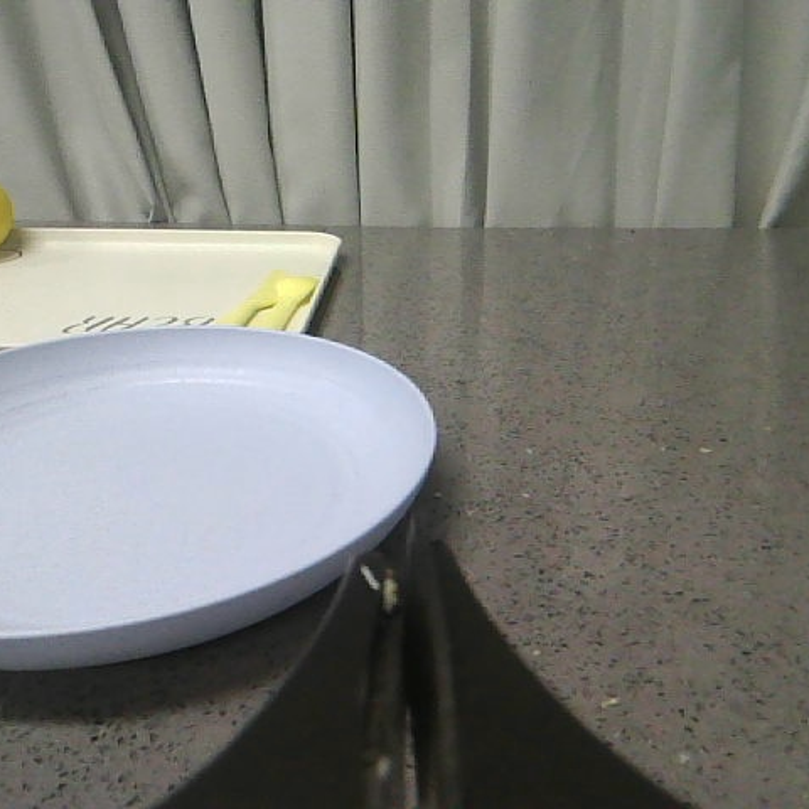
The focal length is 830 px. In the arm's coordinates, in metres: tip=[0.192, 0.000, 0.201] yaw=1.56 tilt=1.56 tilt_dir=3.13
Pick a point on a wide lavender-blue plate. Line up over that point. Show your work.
Wide lavender-blue plate: at (108, 481)
Going straight down, the gripper lands: below the image
Offset right in the image ≈ -0.118 m
Offset up in the image ≈ 0.196 m
Image right, in the arm's axes = (cos(yaw), sin(yaw)) = (cos(1.56), sin(1.56)) = (0.011, 1.000)
Image up, in the arm's axes = (-sin(yaw), cos(yaw)) = (-1.000, 0.011)
Move = offset right × image right + offset up × image up = -0.118 × (0.011, 1.000) + 0.196 × (-1.000, 0.011) = (-0.197, -0.116) m
Target = tip + move = (0.192, 0.000) + (-0.197, -0.116) = (-0.005, -0.116) m
Length of the move = √((-0.197)² + (-0.116)²) = 0.229 m
Lined up before moving (within 0.02 m)? 0.229 ≥ 0.02, so no
